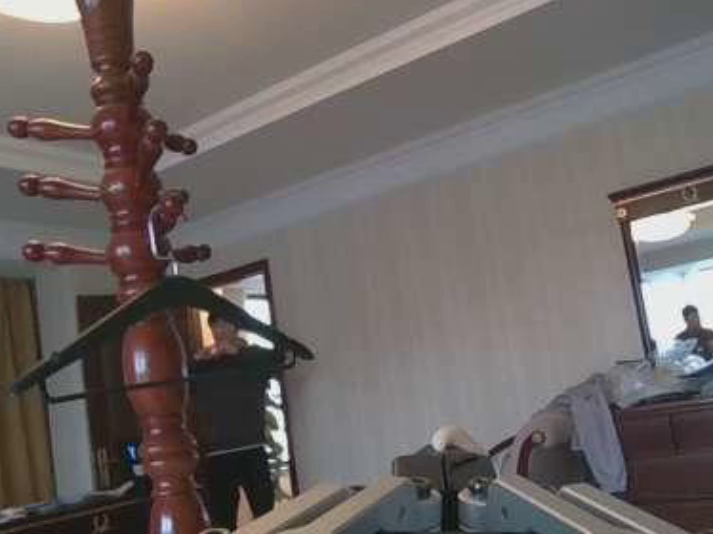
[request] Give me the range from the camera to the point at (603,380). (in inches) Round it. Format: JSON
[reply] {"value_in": 129}
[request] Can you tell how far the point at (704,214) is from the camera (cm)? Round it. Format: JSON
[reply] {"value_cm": 339}
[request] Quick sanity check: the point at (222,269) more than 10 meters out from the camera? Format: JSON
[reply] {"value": false}
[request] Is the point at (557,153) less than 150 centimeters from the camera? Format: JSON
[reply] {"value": false}
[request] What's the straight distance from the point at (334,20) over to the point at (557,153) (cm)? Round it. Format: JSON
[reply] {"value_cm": 142}
